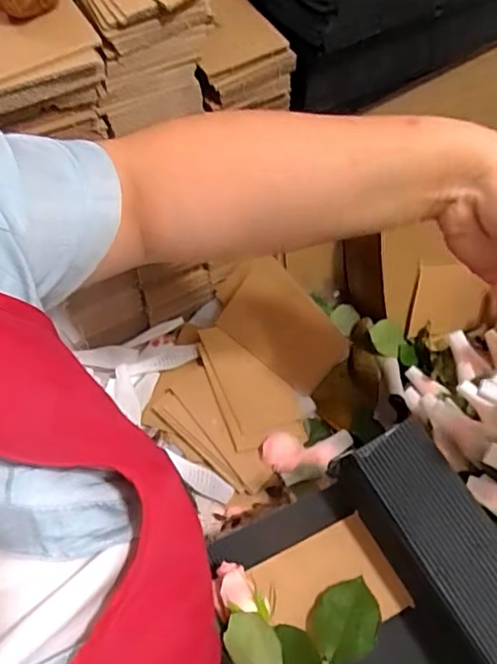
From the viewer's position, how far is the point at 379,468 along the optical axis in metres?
0.413

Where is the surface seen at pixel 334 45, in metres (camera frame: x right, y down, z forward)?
(0.074, -0.249, 0.520)

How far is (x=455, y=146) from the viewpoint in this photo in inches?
12.80

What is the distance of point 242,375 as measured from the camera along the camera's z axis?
65.2 cm

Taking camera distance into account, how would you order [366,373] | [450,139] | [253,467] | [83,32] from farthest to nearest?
[366,373]
[253,467]
[83,32]
[450,139]

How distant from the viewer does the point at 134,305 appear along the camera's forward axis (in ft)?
2.085

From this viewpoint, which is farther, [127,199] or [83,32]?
[83,32]

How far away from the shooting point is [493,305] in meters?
0.693

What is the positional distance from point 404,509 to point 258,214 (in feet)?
0.768

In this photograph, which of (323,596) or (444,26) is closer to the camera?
(323,596)

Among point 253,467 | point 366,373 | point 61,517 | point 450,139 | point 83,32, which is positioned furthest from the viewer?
point 366,373

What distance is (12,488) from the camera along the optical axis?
21.0 centimetres

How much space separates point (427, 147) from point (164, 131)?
0.505 ft

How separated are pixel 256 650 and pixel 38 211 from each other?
0.307 metres

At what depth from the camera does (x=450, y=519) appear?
1.278 ft

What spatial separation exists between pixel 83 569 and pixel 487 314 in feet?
2.049

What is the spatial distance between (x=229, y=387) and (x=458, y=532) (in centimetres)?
31.5

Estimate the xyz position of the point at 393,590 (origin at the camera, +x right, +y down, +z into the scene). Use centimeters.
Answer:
(11.4, 20.5, 42.5)

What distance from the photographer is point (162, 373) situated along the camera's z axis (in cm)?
65.1

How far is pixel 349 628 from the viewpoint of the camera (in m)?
0.396

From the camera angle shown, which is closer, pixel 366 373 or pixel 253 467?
pixel 253 467

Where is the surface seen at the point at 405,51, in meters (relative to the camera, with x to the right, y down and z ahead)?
(0.158, -0.282, 0.605)

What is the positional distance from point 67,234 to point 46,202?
1.9cm
